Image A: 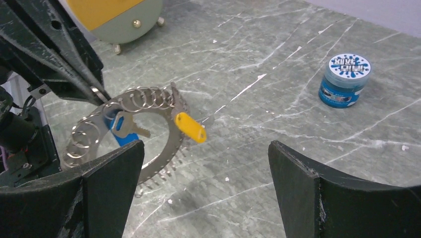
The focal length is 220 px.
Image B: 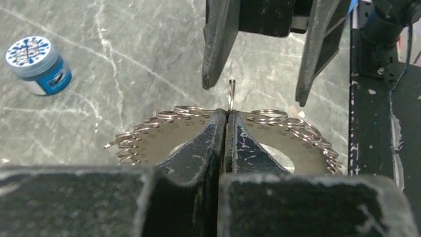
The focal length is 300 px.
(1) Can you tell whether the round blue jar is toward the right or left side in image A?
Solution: Right.
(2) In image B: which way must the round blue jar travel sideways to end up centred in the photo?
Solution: Right.
